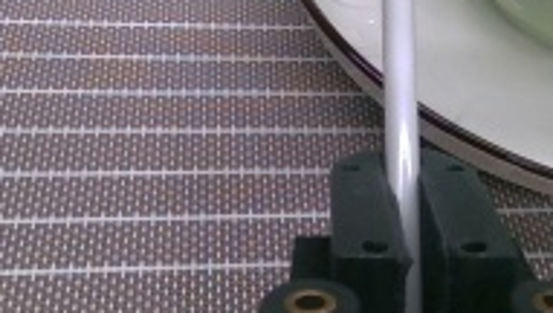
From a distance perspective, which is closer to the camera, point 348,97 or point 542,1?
point 542,1

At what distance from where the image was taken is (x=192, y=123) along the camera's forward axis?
16.7 centimetres

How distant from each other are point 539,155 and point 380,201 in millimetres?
85

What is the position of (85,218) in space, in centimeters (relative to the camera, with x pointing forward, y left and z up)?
(15.0, 4.4, -1.5)

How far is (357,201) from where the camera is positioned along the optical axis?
0.09m

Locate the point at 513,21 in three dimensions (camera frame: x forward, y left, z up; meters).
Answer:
(0.174, -0.068, 0.038)

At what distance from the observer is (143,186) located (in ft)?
0.51

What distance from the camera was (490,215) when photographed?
0.08 meters

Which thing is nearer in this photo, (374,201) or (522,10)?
(374,201)

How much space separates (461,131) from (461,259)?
5.9 centimetres

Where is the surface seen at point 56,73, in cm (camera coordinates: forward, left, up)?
(17.4, 5.8, 2.2)

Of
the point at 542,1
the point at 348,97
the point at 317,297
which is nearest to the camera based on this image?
the point at 317,297

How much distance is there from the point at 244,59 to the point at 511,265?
12.0 centimetres

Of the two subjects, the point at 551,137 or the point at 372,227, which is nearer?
the point at 372,227

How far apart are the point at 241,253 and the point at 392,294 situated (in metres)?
0.07

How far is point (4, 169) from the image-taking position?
15.7 cm

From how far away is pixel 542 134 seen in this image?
16.0 cm

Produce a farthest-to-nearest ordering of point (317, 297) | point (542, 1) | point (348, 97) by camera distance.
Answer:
point (348, 97), point (542, 1), point (317, 297)

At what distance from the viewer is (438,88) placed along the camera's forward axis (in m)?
0.17

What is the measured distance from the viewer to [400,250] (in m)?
0.08

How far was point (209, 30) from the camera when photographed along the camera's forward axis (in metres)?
0.19

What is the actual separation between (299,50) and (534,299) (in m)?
0.12
